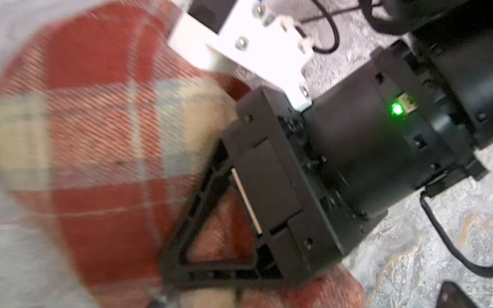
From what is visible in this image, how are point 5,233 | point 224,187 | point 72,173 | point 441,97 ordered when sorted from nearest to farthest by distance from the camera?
point 441,97
point 224,187
point 72,173
point 5,233

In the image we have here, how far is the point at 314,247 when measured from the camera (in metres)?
0.128

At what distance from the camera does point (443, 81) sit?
12.2cm

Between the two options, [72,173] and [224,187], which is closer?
[224,187]

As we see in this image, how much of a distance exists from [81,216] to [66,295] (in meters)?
0.059

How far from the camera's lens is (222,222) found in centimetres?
17.4

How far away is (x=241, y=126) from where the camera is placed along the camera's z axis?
14.5 cm

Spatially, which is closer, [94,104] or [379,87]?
[379,87]

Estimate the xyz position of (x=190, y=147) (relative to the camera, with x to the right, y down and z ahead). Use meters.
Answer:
(-0.024, -0.004, 0.181)

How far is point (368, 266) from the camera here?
0.852ft

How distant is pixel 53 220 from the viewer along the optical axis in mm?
204

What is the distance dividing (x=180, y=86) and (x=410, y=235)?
0.202m

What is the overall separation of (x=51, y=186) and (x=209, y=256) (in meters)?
0.082

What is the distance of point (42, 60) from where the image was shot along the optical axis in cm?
18.9

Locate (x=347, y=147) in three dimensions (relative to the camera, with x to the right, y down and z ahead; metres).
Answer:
(0.039, -0.003, 0.138)

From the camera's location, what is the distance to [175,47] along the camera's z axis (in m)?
0.189
